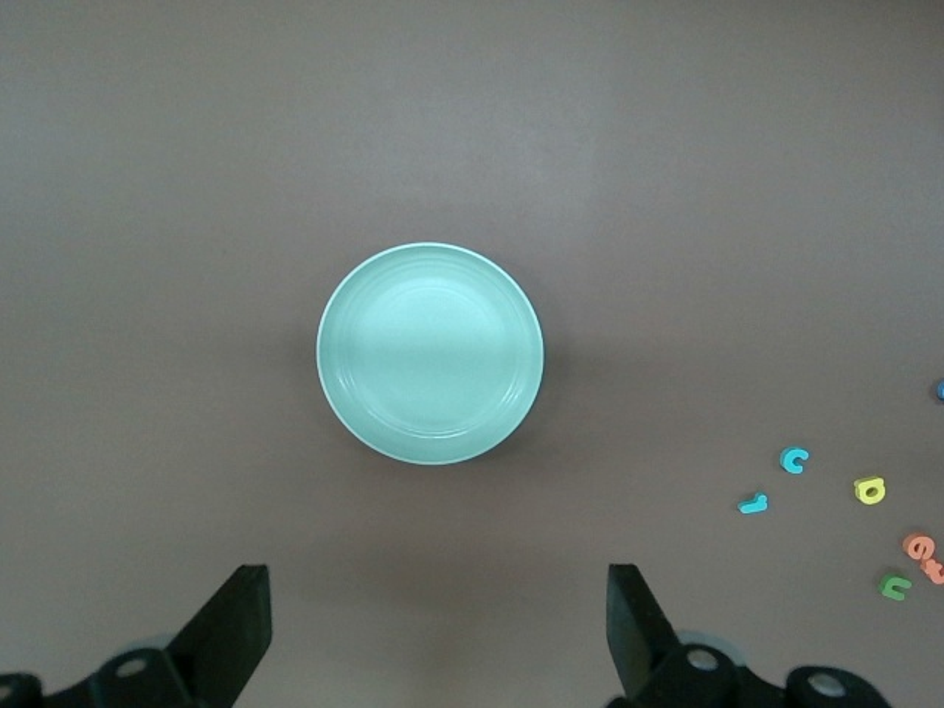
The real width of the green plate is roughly 19.9 cm.
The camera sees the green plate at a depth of 52.0 cm.
